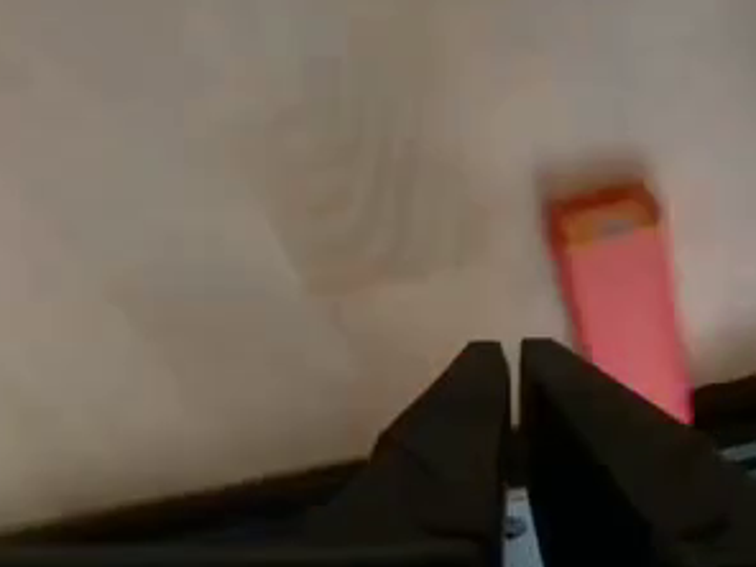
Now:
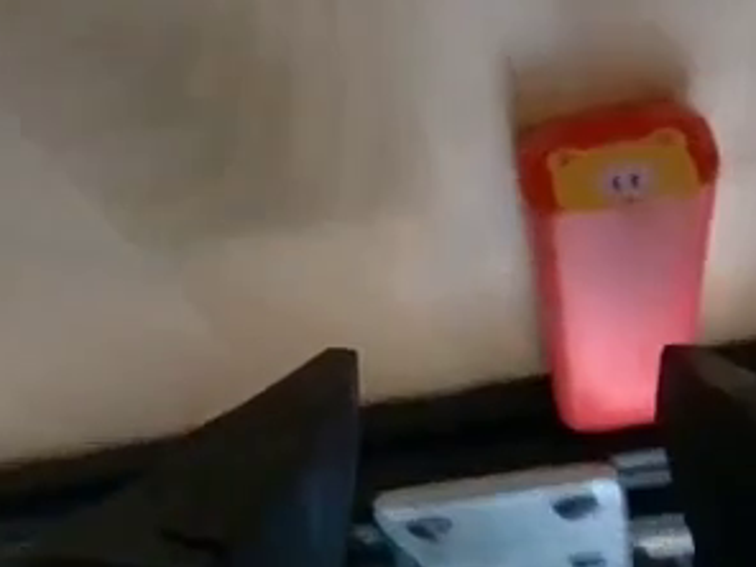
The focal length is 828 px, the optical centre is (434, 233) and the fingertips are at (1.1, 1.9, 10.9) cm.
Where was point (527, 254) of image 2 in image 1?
[560, 292]
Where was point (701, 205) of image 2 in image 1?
[655, 241]
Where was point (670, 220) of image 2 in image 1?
[639, 246]
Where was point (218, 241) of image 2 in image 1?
[363, 288]
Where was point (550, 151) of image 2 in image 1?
[562, 214]
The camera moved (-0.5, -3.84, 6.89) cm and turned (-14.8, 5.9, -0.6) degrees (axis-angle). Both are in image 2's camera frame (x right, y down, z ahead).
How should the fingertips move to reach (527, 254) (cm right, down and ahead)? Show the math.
Match in image 1: (560, 292)
Lens distortion: small
Corrected for the turn = (560, 292) rotated by (14.8, -5.9, 0.6) degrees = (475, 77)
Disparity in y = 77 - 254 = -177 px
Pixels from centre = 77 - 233 = -156 px
Depth = (focal length * move down - pixels from centre * move ahead) / disparity = (828 * (-3.84) - (-156) * 6.89) / (-177) = (-3179.52 - (-1074.84)) / (-177) = -2104.68 / (-177) = 11.9 cm
Right of the camera = (x - centre x) * depth / focal length = (527 - 434) * 11.9 / 828 = 1.3 cm
Down from the camera = (y - centre y) * depth / focal length = (254 - 233) * 11.9 / 828 = 0.3 cm
From the fingertips = (right, down, depth) - fingertips = (1.3, 0.3, 11.9) - (1.1, 1.9, 10.9) = (0.2, -1.6, 1.0) cm
Is that point where the fingertips would close? maybe
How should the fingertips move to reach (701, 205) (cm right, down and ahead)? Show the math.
Match in image 1: (655, 241)
Lens distortion: small
Corrected for the turn = (655, 241) rotated by (14.8, -5.9, 0.6) degrees = (572, 27)
Disparity in y = 27 - 205 = -178 px
Pixels from centre = 27 - 233 = -206 px
Depth = (focal length * move down - pixels from centre * move ahead) / disparity = (828 * (-3.84) - (-206) * 6.89) / (-178) = (-3179.52 - (-1419.34)) / (-178) = -1760.18 / (-178) = 9.9 cm
Right of the camera = (x - centre x) * depth / focal length = (701 - 434) * 9.9 / 828 = 3.2 cm
Down from the camera = (y - centre y) * depth / focal length = (205 - 233) * 9.9 / 828 = -0.3 cm
From the fingertips = (right, down, depth) - fingertips = (3.2, -0.3, 9.9) - (1.1, 1.9, 10.9) = (2.1, -2.2, -1.0) cm
Is that point where the fingertips would close? no
